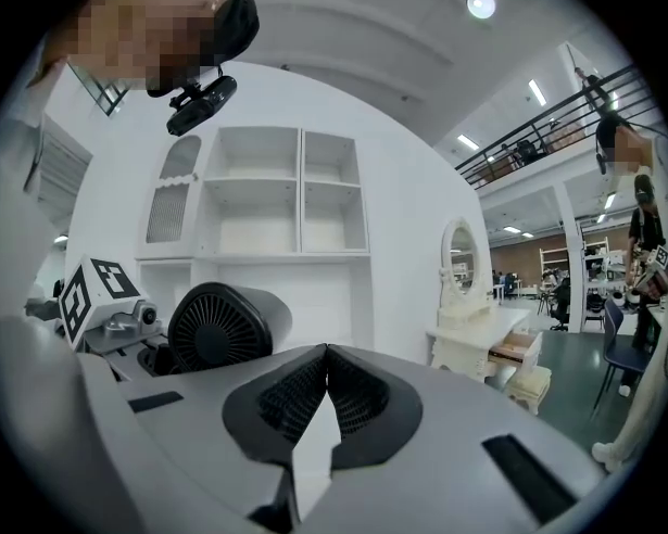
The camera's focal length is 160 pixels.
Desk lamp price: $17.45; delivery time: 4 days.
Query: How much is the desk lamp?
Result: The desk lamp costs $17.45.
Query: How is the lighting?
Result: The room is brightly lit, with ceiling lights visible at the upper right.
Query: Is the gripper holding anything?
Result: It seems to be holding a thin white piece between its black jaws.
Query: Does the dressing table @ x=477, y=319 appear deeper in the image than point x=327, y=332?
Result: Yes.
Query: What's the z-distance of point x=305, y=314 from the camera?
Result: 0.824 m.
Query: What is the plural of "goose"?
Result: Geese
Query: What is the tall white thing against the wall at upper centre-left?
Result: A white cabinet with open shelves
